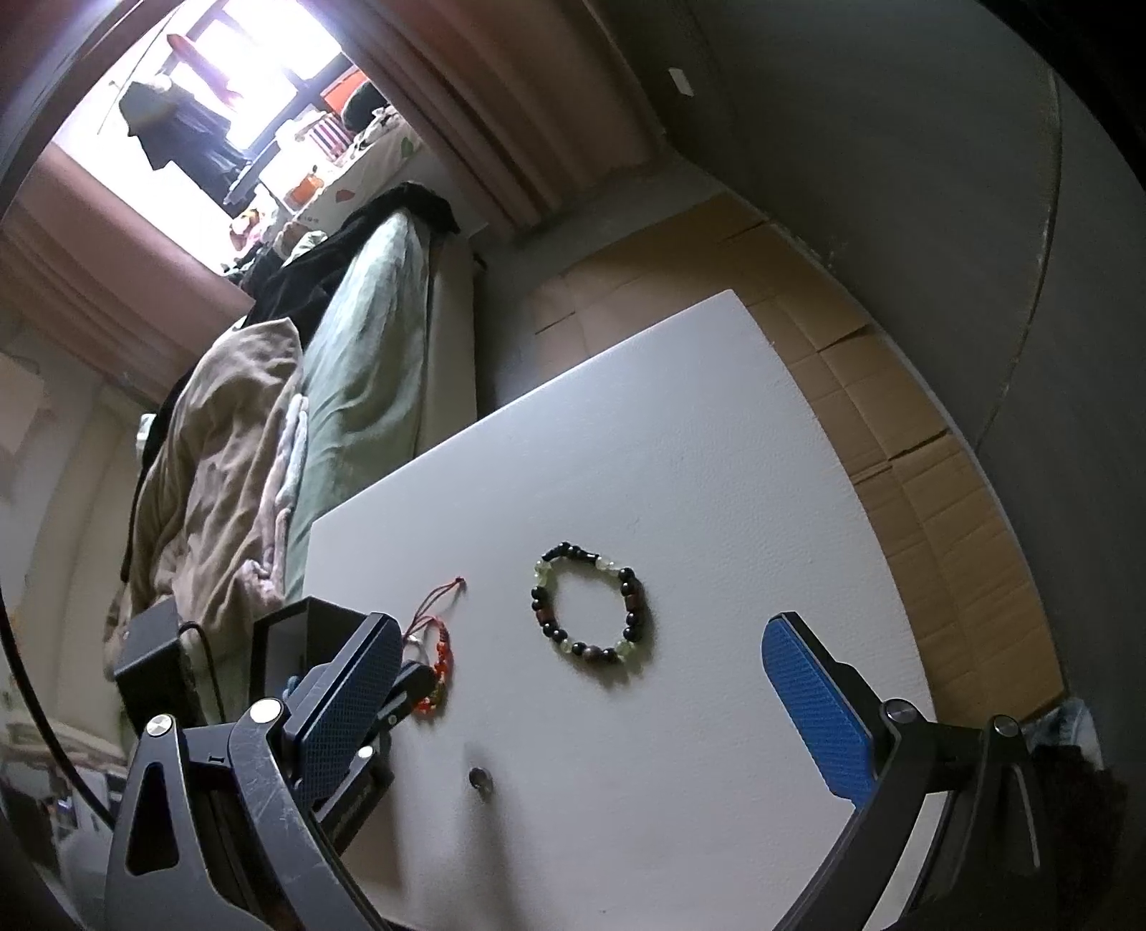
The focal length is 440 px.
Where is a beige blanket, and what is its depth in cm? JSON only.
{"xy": [220, 435], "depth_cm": 51.8}
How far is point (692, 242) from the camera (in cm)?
95.6
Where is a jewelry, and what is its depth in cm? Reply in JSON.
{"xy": [634, 599], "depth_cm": 19.8}
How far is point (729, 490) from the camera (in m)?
0.201
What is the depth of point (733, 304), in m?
0.242
